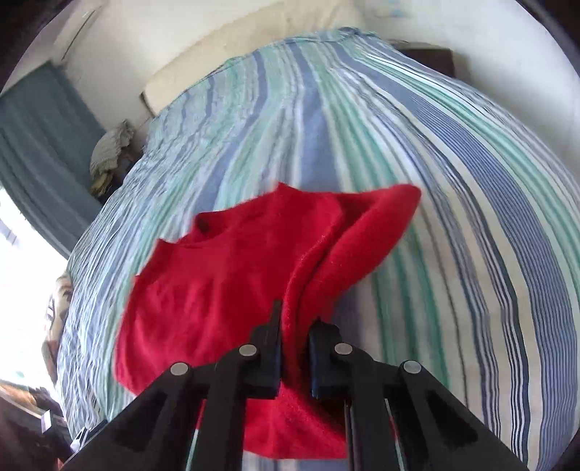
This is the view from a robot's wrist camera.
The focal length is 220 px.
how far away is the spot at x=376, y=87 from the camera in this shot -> 39.1 centimetres.
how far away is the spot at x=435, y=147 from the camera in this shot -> 21.3 centimetres.
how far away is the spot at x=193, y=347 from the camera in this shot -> 19.0 centimetres.
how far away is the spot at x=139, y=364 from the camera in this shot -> 19.9 centimetres.
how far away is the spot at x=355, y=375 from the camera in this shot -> 6.1 centimetres.
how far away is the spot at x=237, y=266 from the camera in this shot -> 22.3 centimetres.
